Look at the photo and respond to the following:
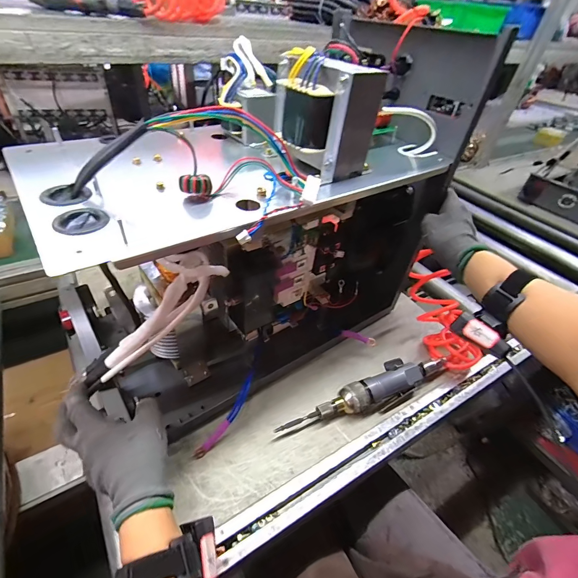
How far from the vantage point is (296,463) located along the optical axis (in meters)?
0.409

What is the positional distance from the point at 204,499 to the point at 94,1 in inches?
30.02

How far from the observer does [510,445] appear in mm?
1073

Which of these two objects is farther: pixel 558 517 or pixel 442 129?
pixel 558 517

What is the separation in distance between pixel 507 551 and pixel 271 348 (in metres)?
1.036

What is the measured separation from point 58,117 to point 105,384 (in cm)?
101.0

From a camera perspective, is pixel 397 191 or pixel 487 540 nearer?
pixel 397 191

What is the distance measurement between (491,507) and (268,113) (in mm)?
1309

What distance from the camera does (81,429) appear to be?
1.032 ft

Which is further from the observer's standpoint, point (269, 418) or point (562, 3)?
point (562, 3)

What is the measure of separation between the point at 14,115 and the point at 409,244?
1.152m

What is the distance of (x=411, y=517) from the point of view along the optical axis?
0.489 meters

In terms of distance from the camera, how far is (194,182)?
0.952 ft

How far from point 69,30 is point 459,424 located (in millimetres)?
1477

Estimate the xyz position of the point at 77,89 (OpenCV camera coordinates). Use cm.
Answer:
(-62.6, -58.5, 95.2)

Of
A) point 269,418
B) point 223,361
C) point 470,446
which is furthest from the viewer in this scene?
point 470,446

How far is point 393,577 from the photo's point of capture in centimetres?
44.3

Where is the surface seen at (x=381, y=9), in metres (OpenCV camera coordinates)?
(0.207, -0.630, 0.774)

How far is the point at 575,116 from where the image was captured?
195.7 cm

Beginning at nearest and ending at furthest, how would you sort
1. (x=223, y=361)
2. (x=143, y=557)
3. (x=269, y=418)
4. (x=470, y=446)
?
(x=143, y=557) → (x=269, y=418) → (x=223, y=361) → (x=470, y=446)

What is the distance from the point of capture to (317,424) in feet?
1.496

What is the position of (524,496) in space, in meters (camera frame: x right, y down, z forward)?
(0.767, 0.683, 1.045)

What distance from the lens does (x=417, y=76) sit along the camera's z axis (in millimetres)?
468
